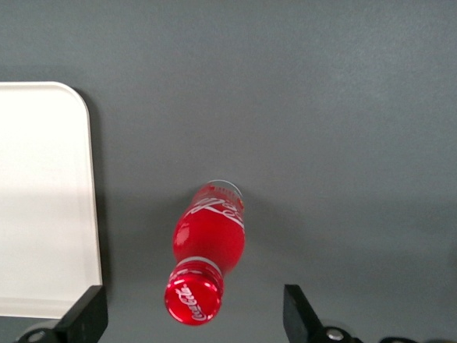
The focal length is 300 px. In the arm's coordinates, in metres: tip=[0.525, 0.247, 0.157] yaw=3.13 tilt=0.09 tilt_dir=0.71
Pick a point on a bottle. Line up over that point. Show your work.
Bottle: at (208, 237)
Where the gripper would land: (192, 290)
Gap right in the picture ≈ 0.006 m
Gap up in the picture ≈ 0.017 m
Picture right, in the arm's axes = (cos(yaw), sin(yaw)) = (cos(3.13), sin(3.13)) = (-1.000, 0.012)
Picture up, in the arm's axes = (-sin(yaw), cos(yaw)) = (-0.012, -1.000)
Move = gap right · picture right + gap up · picture up = 0.006 · (-1.000, 0.012) + 0.017 · (-0.012, -1.000) = (-0.006, -0.017) m
Goal = tip + move = (0.525, 0.247) + (-0.006, -0.017) = (0.519, 0.230) m
Distance to move = √((-0.006)² + (-0.017)²) = 0.018 m
Already lined up (within 0.02 m)? 0.018 < 0.02, so yes
